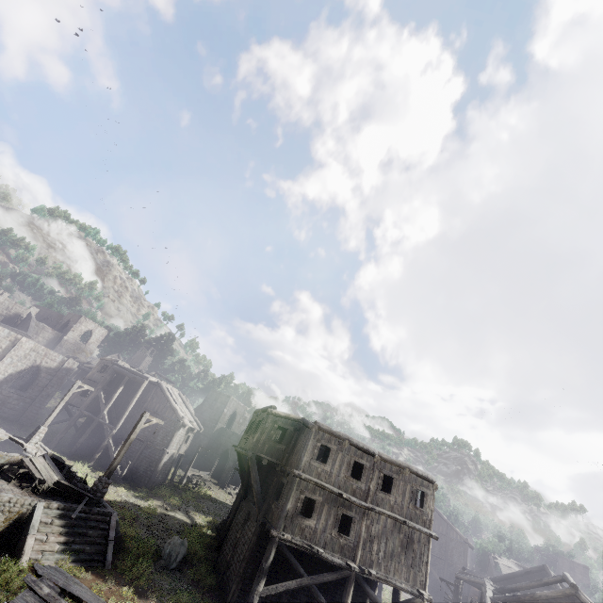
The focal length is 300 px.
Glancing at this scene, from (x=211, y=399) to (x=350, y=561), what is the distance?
119 feet

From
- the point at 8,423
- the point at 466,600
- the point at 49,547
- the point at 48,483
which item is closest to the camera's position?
the point at 49,547

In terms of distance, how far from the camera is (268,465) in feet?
66.7

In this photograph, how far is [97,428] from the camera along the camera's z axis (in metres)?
32.5

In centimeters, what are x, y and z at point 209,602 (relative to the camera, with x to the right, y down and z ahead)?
(-448, 1468, 1470)

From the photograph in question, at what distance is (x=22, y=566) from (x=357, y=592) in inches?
648

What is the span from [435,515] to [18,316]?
7738cm

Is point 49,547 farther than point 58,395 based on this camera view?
No

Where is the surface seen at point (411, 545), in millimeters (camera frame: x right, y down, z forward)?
(6291, 14014, 17281)

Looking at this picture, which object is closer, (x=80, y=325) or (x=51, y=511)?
(x=51, y=511)

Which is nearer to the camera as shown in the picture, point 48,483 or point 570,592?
point 48,483

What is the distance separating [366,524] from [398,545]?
7.51 ft

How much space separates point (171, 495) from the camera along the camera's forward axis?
94.7ft

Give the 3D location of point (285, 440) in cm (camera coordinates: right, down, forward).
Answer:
(-99, 886, 1922)

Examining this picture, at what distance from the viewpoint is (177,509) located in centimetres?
2639

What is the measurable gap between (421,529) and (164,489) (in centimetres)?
2345

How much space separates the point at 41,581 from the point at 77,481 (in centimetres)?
1174

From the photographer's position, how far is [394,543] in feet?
55.7

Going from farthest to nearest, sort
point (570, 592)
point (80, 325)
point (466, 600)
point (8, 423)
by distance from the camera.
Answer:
point (80, 325) > point (466, 600) > point (8, 423) > point (570, 592)

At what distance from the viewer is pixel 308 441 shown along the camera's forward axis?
57.5 feet

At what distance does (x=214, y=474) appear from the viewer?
4516 cm

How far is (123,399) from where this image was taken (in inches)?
1341

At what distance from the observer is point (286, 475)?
17219 mm
